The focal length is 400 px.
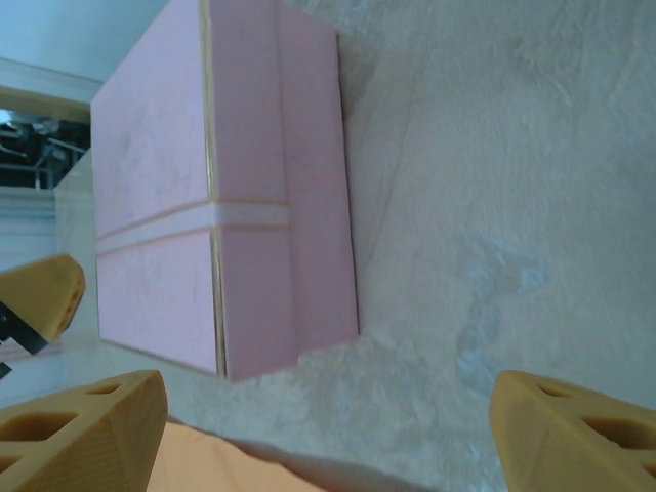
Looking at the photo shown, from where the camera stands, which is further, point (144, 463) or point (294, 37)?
point (294, 37)

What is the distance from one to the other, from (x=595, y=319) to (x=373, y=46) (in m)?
0.135

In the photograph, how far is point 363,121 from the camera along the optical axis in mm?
179

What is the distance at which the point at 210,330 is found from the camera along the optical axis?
139mm

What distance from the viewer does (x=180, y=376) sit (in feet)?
1.053

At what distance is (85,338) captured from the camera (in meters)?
0.543

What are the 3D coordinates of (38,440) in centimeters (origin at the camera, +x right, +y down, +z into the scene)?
(-5.3, 3.6, 7.4)

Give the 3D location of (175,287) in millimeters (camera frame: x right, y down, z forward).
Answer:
(-59, 17, 160)

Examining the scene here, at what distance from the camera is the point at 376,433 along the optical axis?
0.575 feet

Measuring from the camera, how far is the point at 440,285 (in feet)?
0.499

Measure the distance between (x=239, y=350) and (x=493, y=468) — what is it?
9.6cm

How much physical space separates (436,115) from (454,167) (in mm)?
22

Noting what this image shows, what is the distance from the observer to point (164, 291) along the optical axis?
0.167 m

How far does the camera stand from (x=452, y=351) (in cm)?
14.8

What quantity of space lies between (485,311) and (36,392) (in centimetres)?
77.0

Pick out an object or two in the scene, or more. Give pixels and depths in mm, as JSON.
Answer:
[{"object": "paper", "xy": [227, 461], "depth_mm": 268}, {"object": "box", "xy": [227, 205], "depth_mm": 139}]

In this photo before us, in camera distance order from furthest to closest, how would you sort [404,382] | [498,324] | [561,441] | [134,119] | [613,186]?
[134,119] → [404,382] → [498,324] → [613,186] → [561,441]
